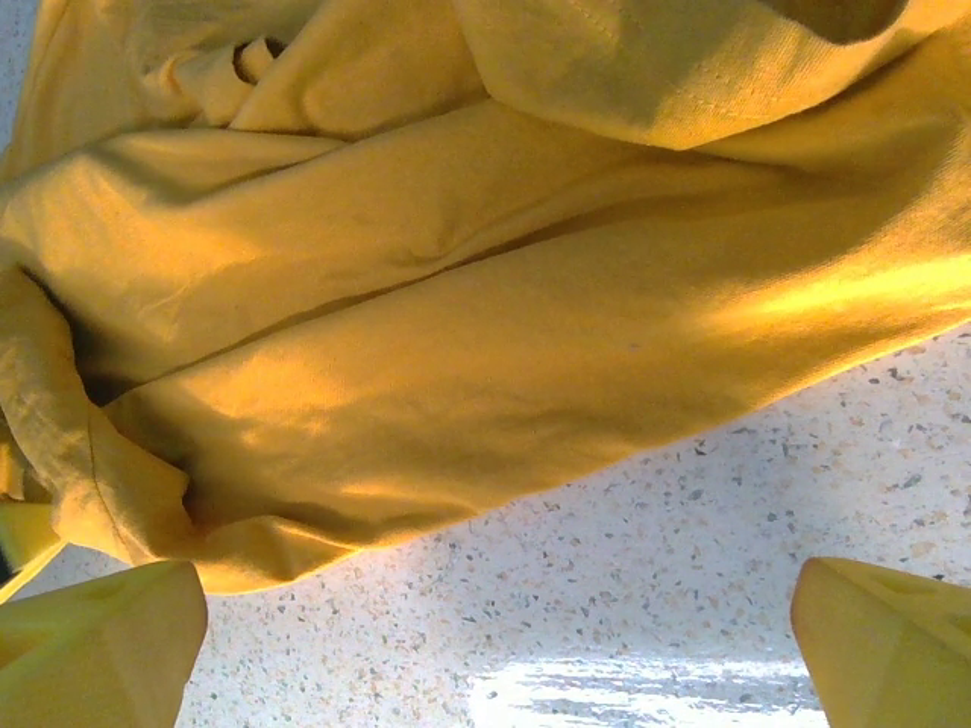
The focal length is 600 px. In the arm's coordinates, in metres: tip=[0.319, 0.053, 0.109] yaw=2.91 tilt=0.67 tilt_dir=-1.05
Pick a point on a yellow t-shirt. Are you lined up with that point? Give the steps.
Yellow t-shirt: pixel (361, 272)
Going straight down, the gripper lands at: (649, 486)
Error right in the picture ≈ -0.095 m
Error up in the picture ≈ 0.071 m
Picture right, in the arm's axes = (cos(yaw), sin(yaw)) = (cos(2.91), sin(2.91)) = (-0.973, 0.230)
Picture up, in the arm's axes = (-sin(yaw), cos(yaw)) = (-0.230, -0.973)
Move = error right × picture right + error up × picture up = -0.095 × (-0.973, 0.230) + 0.071 × (-0.230, -0.973) = (0.076, -0.091) m
New position = tip + move = (0.319, 0.053) + (0.076, -0.091) = (0.395, -0.038) m
Distance to move = √(0.076² + (-0.091)²) = 0.119 m
Lined up (within 0.02 m)? 0.119 ≥ 0.02, so no
